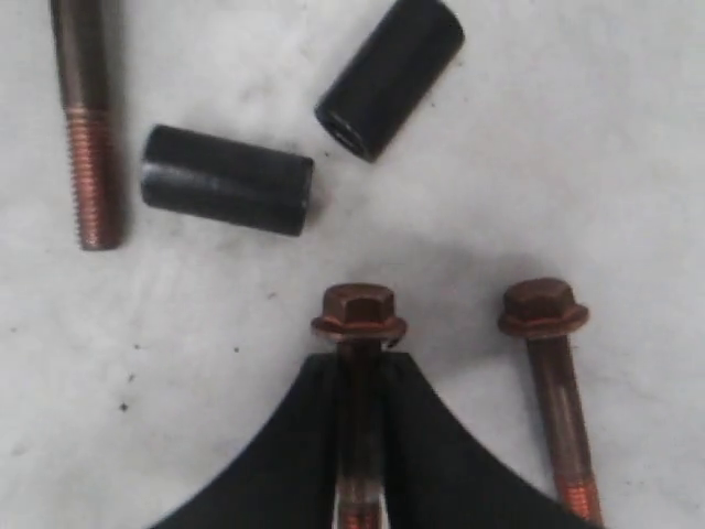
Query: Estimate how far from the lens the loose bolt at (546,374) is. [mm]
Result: Roughly 131 millimetres.
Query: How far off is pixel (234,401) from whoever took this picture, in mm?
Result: The depth is 138 millimetres.
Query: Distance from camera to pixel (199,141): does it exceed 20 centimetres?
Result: No
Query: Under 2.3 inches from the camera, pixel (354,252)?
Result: No
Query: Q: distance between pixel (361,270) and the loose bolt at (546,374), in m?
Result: Roughly 0.051 metres.
